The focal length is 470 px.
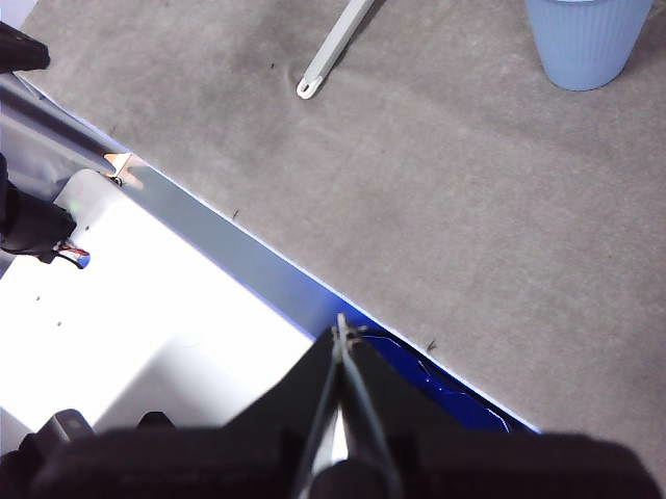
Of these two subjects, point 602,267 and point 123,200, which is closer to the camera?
point 602,267

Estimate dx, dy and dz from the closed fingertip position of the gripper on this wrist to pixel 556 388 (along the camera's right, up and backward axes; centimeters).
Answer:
(13.3, -6.1, -15.9)

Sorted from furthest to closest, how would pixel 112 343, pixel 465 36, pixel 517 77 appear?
pixel 112 343 → pixel 465 36 → pixel 517 77

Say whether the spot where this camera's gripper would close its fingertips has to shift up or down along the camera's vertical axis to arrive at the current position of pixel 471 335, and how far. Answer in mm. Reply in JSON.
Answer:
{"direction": "down", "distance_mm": 34}

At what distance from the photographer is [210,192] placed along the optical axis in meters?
0.445

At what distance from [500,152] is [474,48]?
0.096 meters

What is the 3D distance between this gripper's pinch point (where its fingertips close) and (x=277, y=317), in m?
0.257

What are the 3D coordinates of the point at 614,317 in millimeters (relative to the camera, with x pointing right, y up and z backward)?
(168, -43, -291)

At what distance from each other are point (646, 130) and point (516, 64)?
0.343 ft

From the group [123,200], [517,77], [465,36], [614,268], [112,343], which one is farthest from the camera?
[123,200]

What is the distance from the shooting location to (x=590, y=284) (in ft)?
0.987

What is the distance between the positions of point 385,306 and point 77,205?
377 mm

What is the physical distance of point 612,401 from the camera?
0.917ft

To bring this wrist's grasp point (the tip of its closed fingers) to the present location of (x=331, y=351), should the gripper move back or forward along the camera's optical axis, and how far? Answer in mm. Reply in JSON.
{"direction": "back", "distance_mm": 22}

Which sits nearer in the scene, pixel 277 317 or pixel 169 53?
pixel 277 317

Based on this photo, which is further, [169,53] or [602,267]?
[169,53]

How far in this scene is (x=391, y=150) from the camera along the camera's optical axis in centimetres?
38.4

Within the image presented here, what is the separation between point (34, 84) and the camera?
61.8 cm

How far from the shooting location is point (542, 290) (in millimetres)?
311

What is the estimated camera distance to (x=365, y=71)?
0.415 m

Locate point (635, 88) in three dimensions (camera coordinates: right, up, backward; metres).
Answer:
(0.201, 0.109, -0.322)

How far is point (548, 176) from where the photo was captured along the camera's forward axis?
32.9 cm

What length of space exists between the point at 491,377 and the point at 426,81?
239mm

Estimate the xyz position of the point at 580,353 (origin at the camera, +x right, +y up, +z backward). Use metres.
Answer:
(0.148, -0.066, -0.293)

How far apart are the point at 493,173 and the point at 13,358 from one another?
0.513 m

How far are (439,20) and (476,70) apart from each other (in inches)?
2.47

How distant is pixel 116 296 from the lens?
0.461 m
